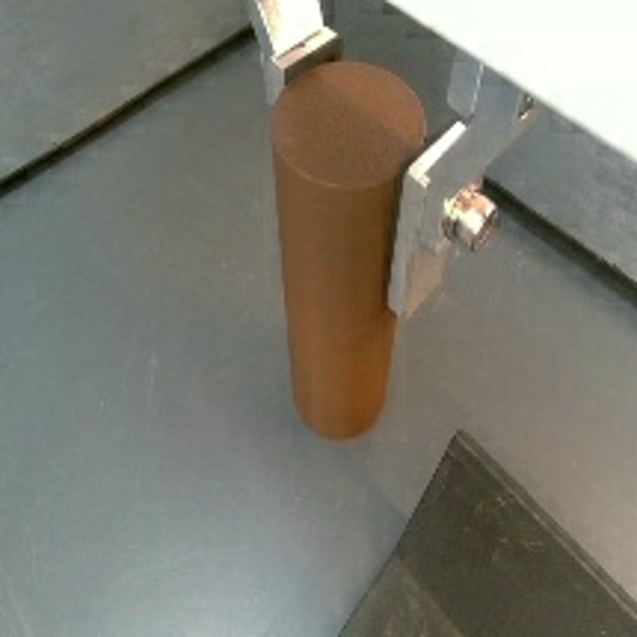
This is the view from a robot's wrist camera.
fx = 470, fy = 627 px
> depth of the spot at (x=620, y=324)
[cm] Leave out the unit.
21.4
> From the viewpoint of this shot, is the spot at (x=149, y=282) under 30 cm away? Write 1 for yes and 0 for no.
1
> Which object has the greater depth, the spot at (x=342, y=357) or the spot at (x=445, y=54)?
spot at (x=445, y=54)
